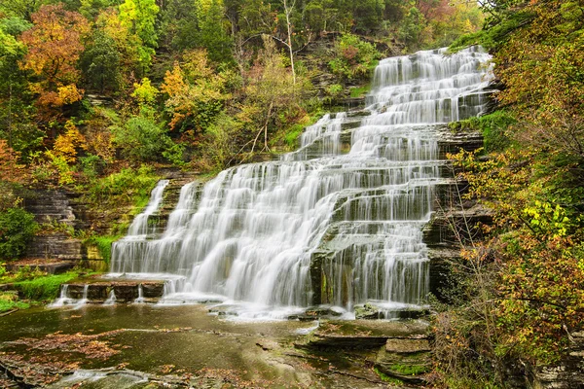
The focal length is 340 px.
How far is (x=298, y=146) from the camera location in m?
20.9

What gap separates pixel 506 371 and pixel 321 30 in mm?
32550

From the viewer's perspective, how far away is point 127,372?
6.35 m

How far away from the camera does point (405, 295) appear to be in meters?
9.29

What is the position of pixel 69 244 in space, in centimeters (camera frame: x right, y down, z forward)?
(-1001, 226, 1548)

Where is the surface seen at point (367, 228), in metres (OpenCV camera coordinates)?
(2.43, 1.08, 11.07)

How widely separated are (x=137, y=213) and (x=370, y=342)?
14.2 m

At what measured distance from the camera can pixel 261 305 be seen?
35.3ft

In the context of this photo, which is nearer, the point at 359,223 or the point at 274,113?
the point at 359,223

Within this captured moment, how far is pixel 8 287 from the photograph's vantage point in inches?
492

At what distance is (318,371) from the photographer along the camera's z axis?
20.8ft

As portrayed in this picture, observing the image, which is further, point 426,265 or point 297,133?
point 297,133

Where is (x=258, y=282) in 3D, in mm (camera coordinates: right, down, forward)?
(-1119, 2937, 11461)

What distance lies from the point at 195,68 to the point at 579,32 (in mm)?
24732

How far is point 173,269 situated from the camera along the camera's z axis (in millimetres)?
14391

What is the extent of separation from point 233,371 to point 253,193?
34.3ft

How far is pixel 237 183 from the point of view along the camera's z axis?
56.1 ft

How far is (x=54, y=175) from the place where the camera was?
19281 millimetres

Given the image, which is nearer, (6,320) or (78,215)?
(6,320)

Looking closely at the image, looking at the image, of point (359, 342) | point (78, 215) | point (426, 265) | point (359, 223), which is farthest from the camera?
point (78, 215)

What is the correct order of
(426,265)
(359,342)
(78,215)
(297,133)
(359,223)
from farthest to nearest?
(297,133) > (78,215) > (359,223) > (426,265) > (359,342)

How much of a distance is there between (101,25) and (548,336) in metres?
31.9

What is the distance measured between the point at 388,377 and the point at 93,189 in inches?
702
